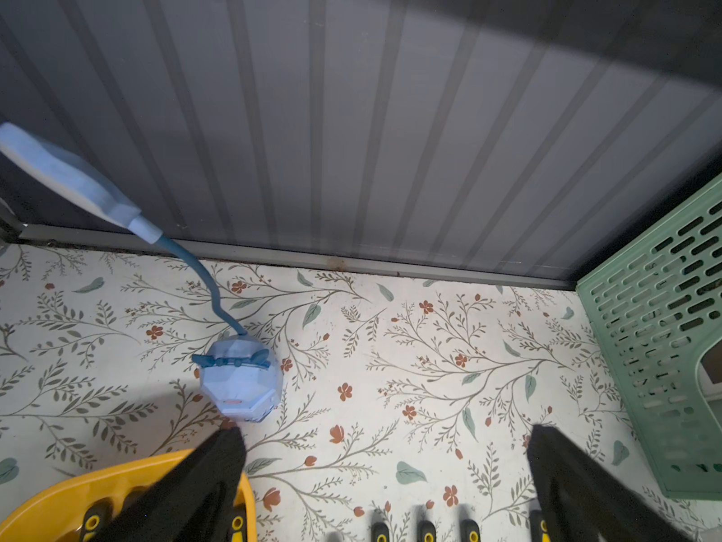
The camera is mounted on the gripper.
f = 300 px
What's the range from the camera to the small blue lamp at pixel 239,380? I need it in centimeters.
24.0 centimeters

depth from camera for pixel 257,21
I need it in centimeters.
22.6 centimeters

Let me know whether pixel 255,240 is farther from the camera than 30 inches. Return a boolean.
False

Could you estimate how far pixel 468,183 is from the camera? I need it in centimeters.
33.3 centimeters

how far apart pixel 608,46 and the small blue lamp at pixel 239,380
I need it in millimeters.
372 millimeters

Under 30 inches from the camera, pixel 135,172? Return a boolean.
True

